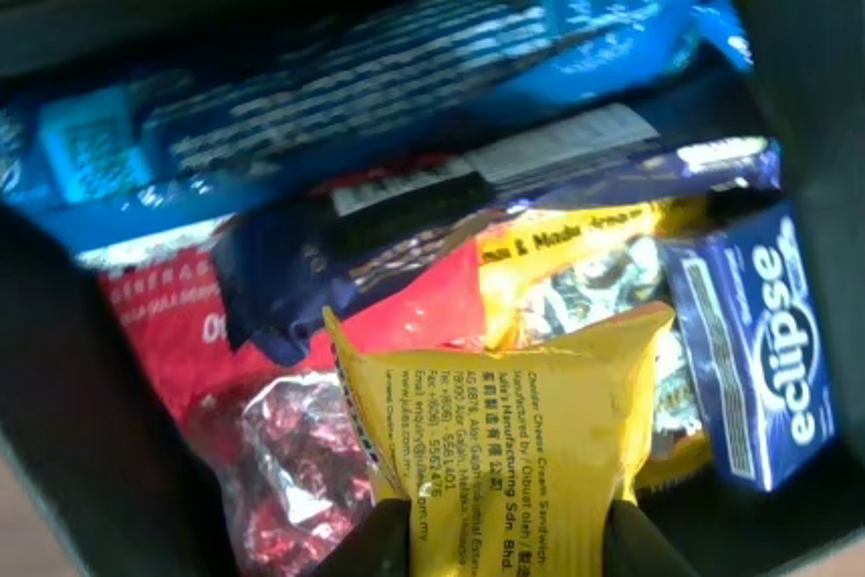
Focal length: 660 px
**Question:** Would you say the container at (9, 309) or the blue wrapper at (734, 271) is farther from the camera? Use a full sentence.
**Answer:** Between the blue wrapper at (734, 271) and the container at (9, 309), the one that lies farther from the camera is the blue wrapper.

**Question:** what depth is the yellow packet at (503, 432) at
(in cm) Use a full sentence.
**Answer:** Measured from the camera, the yellow packet at (503, 432) is 9.0 cm away.

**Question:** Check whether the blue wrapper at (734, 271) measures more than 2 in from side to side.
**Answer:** no

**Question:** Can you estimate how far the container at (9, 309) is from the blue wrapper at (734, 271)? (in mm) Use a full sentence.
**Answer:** The 3D distance between the blue wrapper at (734, 271) and the container at (9, 309) comes to 165 mm.

